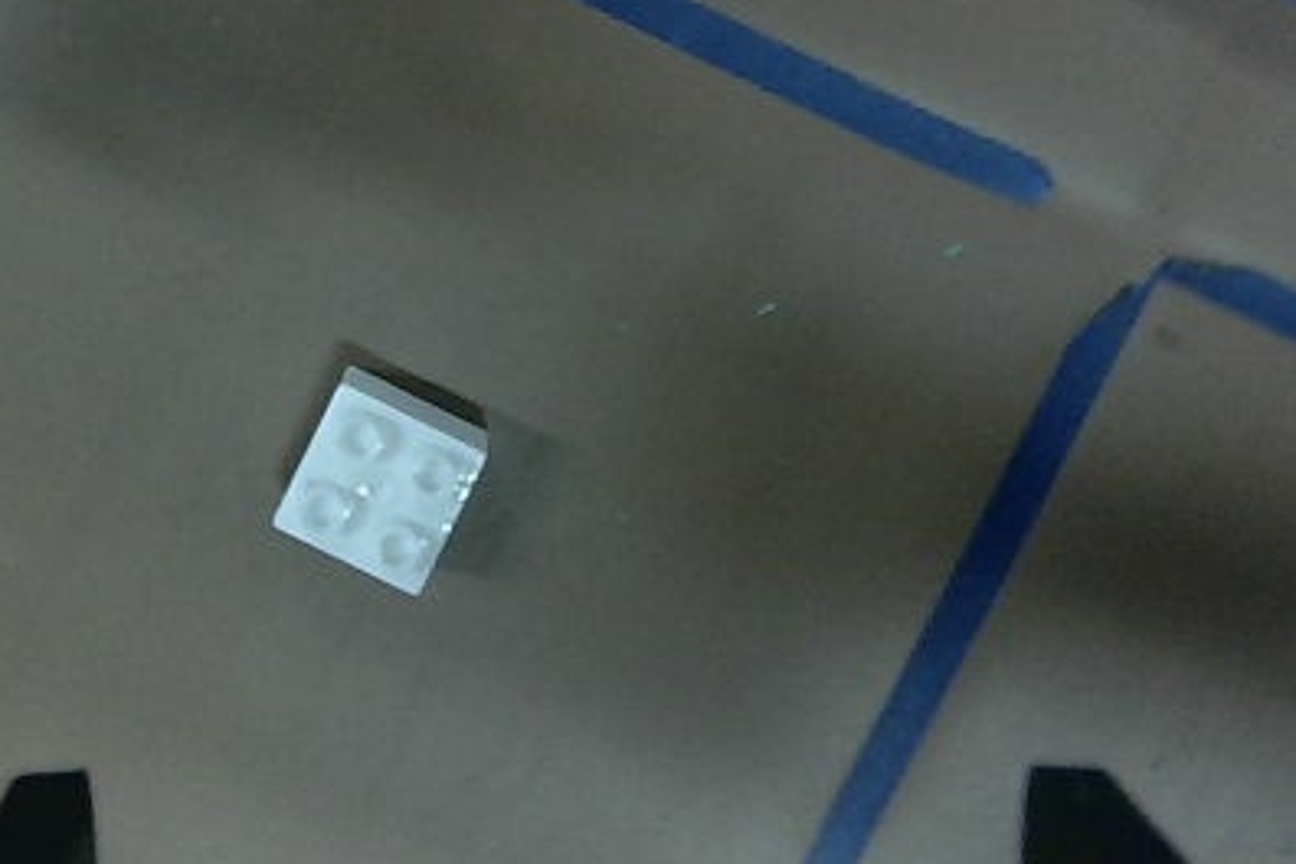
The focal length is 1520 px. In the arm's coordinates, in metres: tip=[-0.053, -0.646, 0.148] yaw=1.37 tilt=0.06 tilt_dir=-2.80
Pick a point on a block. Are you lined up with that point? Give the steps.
Block: pixel (391, 466)
Spot straight below the gripper: (535, 478)
Gap right in the image ≈ -0.028 m
Gap up in the image ≈ 0.007 m
Image right, in the arm's axes = (cos(yaw), sin(yaw)) = (cos(1.37), sin(1.37)) = (0.199, 0.980)
Image up, in the arm's axes = (-sin(yaw), cos(yaw)) = (-0.980, 0.199)
Move = gap right × image right + gap up × image up = -0.028 × (0.199, 0.980) + 0.007 × (-0.980, 0.199) = (-0.012, -0.026) m
New position = tip + move = (-0.053, -0.646) + (-0.012, -0.026) = (-0.065, -0.672) m
Distance to move = √((-0.012)² + (-0.026)²) = 0.029 m
Lined up (within 0.02 m)? 0.029 ≥ 0.02, so no
